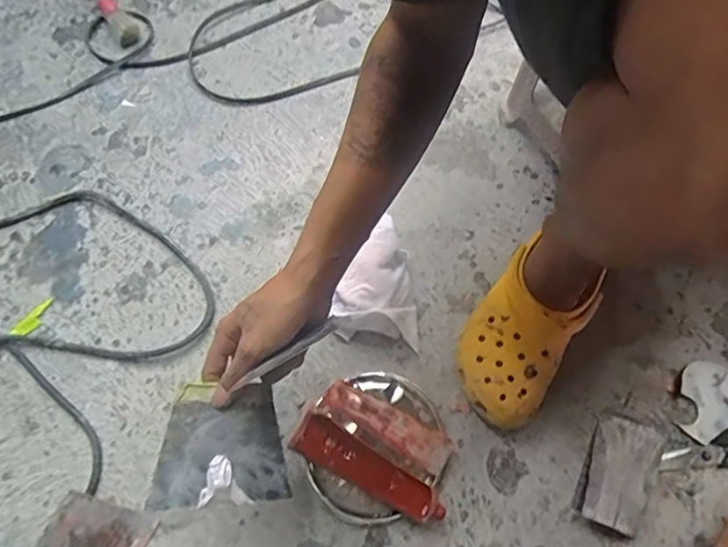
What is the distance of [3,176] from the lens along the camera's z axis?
682 millimetres

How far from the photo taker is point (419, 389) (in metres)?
0.579

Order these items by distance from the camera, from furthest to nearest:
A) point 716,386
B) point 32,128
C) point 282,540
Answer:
1. point 32,128
2. point 716,386
3. point 282,540

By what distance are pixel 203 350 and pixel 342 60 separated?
0.465 m

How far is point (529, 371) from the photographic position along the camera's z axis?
0.546 m

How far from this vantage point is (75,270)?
63.3 centimetres

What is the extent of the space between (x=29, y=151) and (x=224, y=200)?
27.3 cm

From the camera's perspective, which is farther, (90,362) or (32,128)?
(32,128)

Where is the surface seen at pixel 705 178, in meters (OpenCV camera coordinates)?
(0.110, -0.030, 0.167)

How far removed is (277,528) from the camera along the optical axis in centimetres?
53.5

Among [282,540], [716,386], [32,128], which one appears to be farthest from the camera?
[32,128]

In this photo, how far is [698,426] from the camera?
1.880 feet

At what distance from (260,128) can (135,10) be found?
0.958 feet

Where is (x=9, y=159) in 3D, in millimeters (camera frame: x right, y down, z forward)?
(-471, -151, 690)

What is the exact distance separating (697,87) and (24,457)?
663mm

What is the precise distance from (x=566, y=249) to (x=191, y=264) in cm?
43.1

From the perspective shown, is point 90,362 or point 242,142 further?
point 242,142

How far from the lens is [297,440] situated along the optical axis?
539mm

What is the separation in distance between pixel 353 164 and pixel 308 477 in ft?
1.094

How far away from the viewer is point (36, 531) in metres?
0.527

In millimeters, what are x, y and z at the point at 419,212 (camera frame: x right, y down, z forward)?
(72, -80, 677)

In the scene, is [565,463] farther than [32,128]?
No

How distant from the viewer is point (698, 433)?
22.43 inches
